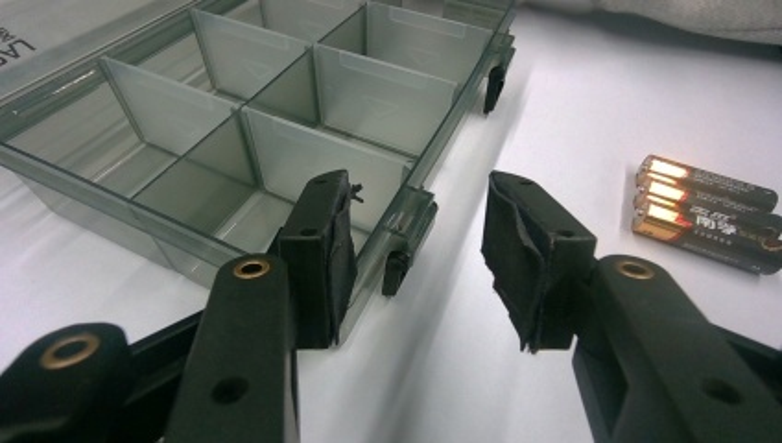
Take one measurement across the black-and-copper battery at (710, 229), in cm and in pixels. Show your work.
Real span ~ 1.8 cm
Endpoints: (704, 254), (715, 211)
Span in pixels = sqrt((715 - 704)**2 + (254 - 211)**2) = 44 px
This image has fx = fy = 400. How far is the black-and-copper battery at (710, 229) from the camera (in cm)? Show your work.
Depth = focal length * real span / span in pixels = 400 * 1.8 / 44 = 16.4 cm
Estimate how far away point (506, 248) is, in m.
0.093
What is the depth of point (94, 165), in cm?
16.4
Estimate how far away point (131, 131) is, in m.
0.172
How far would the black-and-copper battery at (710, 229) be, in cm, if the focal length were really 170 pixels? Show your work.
Depth = focal length * real span / span in pixels = 170 * 1.8 / 44 = 7.0 cm
